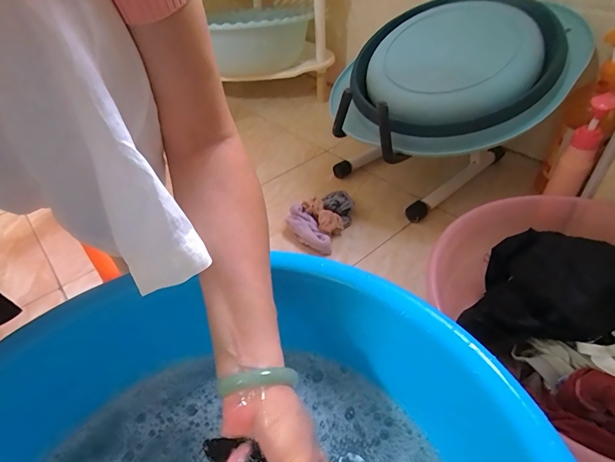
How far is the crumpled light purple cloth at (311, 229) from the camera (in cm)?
65.6
